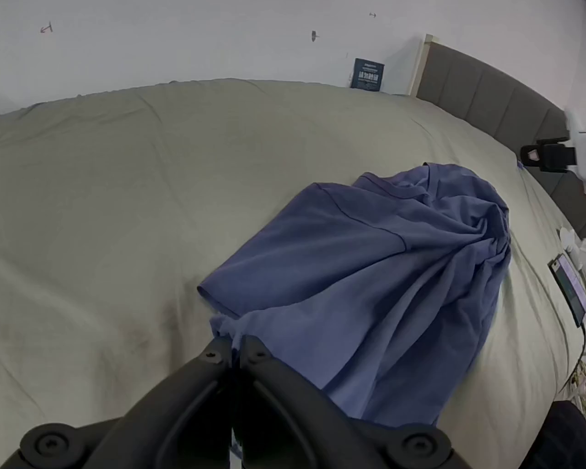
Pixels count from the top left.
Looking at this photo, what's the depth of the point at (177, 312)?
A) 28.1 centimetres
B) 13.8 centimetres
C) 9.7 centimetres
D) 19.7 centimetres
D
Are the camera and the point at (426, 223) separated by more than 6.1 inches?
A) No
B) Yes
B
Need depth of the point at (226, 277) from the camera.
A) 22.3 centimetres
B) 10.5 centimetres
A
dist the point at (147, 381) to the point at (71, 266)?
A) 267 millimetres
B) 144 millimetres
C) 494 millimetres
B
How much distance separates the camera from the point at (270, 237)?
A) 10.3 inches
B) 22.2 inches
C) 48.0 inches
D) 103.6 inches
A
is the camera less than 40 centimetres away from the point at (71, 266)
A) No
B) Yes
B
